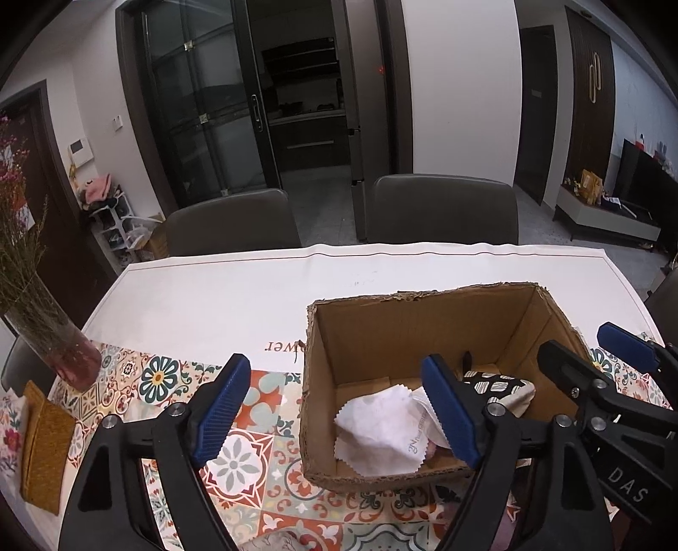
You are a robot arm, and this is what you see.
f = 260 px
proximity winner pixel column 479, row 255 vs pixel column 163, row 218: pixel column 479, row 255
pixel column 177, row 320 z distance from camera: 44 cm
sensor-to-pixel column 440, row 316 distance: 23 cm
line length pixel column 543, row 206 to pixel column 177, row 320: 317 cm
pixel column 543, row 206 range from camera: 206 cm
depth order pixel column 120, row 304 vs pixel column 219, row 150 - farther: pixel column 219, row 150
Distance (pixel column 479, row 255, pixel column 163, row 218): 181 cm
straight-line distance pixel column 120, row 304 to pixel column 219, row 150: 116 cm
